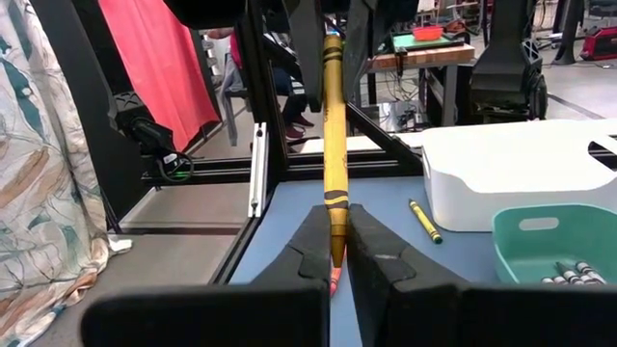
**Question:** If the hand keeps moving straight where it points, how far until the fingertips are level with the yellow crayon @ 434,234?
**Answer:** 21.2 cm

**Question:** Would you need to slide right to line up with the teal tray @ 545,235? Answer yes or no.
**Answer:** yes

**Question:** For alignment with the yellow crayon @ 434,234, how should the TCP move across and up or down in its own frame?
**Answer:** right: 13.4 cm, down: 13.6 cm

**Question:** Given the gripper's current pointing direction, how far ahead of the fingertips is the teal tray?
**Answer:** 15.9 cm

